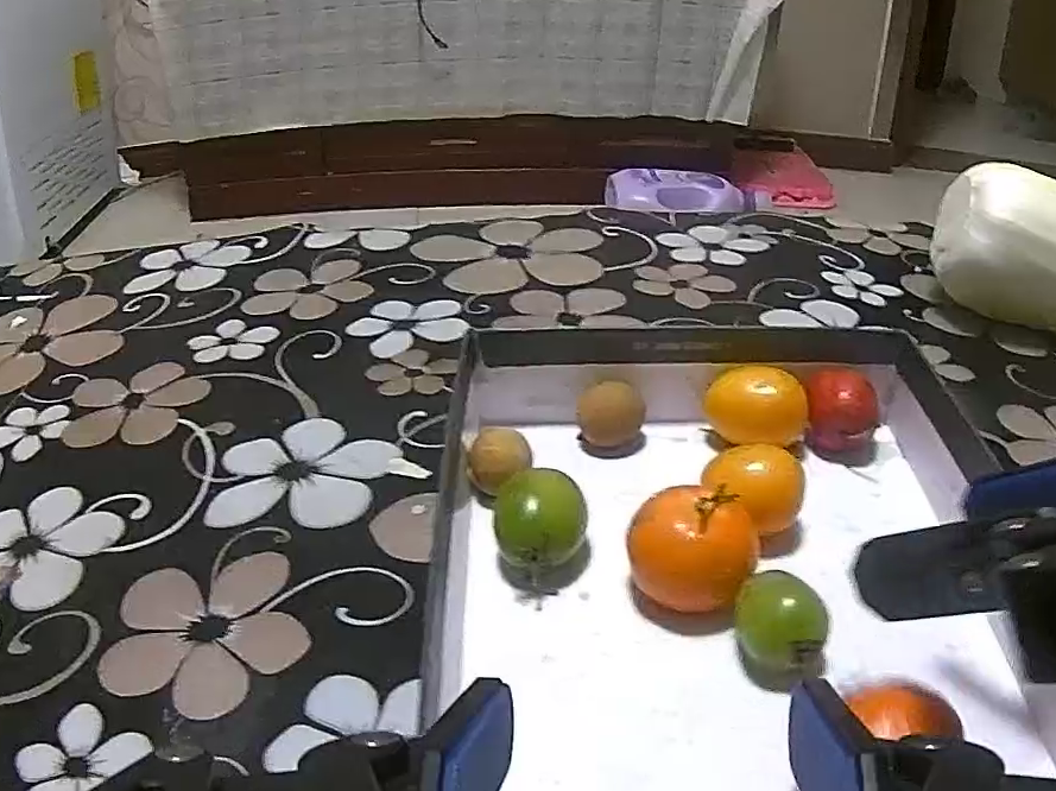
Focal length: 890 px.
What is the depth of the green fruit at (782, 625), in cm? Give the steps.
Physical size: about 2.8 cm
Opposite edges: (782, 571), (782, 670)
Size in pixels = 670 - 571 = 99 px
Distance from the camera = focal length * physical size / size in pixels = 890 * 2.8 / 99 = 25.2 cm
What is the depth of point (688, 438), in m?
0.346
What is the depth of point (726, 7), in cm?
153.8
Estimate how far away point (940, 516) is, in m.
0.315
